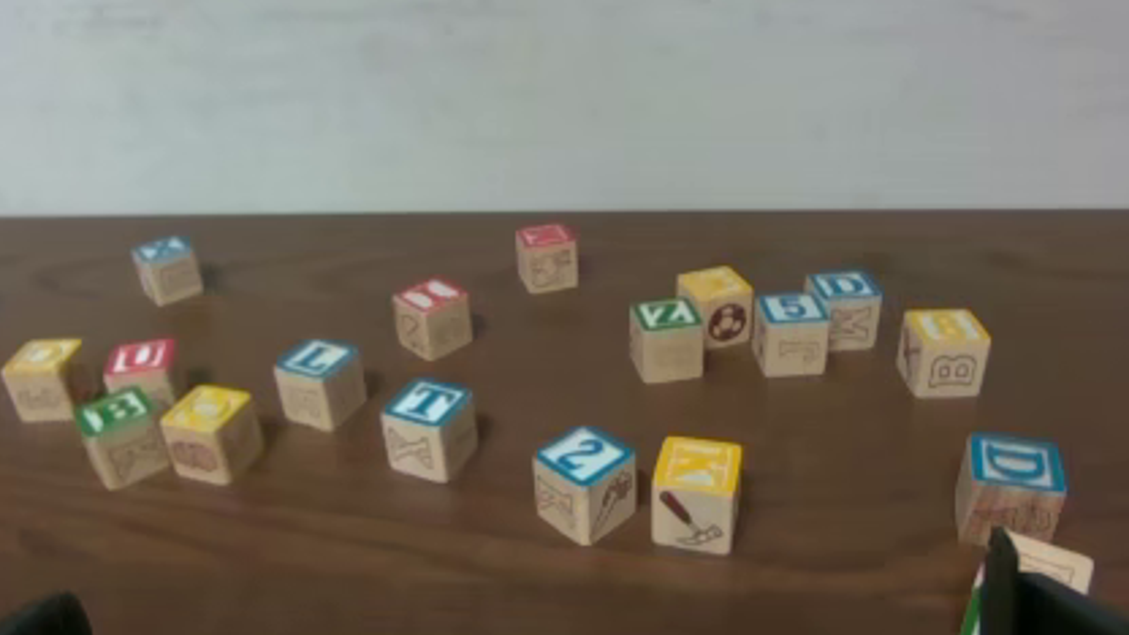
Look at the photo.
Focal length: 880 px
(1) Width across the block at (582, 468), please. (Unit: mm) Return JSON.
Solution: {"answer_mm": 39}
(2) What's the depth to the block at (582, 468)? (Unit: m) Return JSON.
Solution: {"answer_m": 0.334}
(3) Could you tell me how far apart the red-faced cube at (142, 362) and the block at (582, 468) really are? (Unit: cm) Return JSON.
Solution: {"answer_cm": 22.9}
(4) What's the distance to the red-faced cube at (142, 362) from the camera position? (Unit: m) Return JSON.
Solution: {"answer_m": 0.425}
